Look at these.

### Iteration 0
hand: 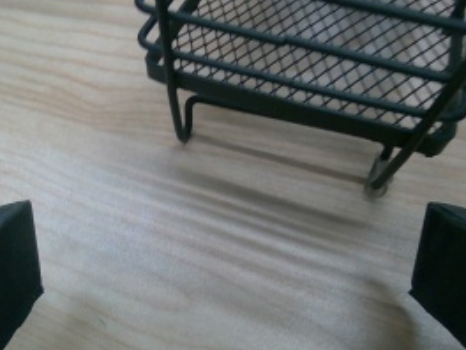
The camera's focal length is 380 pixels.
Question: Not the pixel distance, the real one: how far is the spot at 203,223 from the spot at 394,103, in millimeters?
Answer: 60 mm

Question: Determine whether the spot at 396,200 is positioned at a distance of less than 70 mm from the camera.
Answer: no


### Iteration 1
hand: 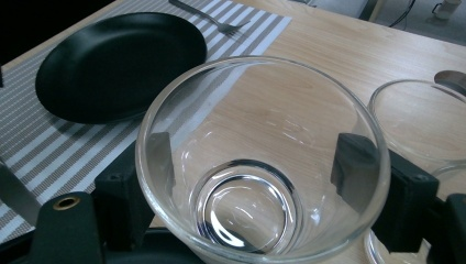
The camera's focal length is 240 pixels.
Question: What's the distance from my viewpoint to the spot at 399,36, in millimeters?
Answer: 348 mm

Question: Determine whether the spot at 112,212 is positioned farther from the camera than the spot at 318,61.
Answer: no

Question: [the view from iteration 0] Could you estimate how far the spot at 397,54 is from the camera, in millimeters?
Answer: 157 mm


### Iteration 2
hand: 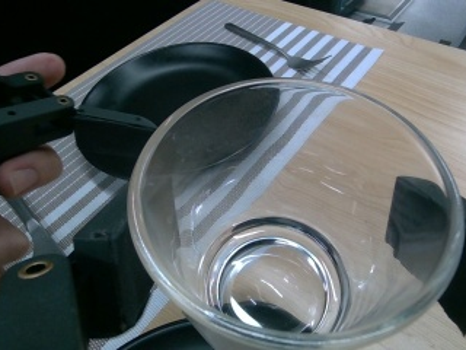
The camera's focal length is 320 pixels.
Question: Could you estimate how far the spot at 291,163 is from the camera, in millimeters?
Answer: 119 mm

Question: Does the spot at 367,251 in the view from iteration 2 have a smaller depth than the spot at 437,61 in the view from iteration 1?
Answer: yes

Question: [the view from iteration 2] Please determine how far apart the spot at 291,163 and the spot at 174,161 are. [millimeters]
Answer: 48 mm


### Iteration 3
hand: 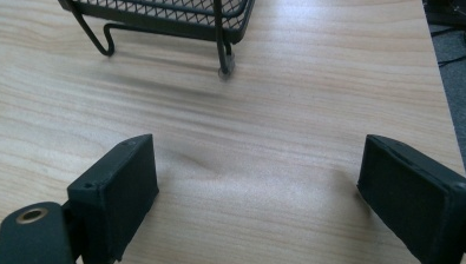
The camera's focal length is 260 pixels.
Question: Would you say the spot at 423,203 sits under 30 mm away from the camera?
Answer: no

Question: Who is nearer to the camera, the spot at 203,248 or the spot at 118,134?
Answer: the spot at 203,248

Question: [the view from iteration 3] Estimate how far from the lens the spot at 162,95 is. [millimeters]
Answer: 123 mm

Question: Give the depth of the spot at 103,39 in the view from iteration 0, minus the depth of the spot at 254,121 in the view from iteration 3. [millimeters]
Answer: 44 mm

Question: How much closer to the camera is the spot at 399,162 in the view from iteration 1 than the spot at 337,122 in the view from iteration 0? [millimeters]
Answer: 26 mm

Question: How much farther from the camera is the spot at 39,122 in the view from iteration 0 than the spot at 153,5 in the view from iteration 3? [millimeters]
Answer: 38 mm

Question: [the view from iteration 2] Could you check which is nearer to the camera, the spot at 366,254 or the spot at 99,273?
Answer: the spot at 99,273

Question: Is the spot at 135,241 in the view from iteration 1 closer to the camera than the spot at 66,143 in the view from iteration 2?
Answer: yes

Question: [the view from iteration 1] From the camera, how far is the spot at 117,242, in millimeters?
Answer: 70 mm

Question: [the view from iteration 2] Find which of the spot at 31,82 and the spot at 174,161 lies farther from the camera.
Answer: the spot at 31,82

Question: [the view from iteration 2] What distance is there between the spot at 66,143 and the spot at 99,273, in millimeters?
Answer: 335 mm

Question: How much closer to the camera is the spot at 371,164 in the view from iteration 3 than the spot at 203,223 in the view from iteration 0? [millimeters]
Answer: 32 mm

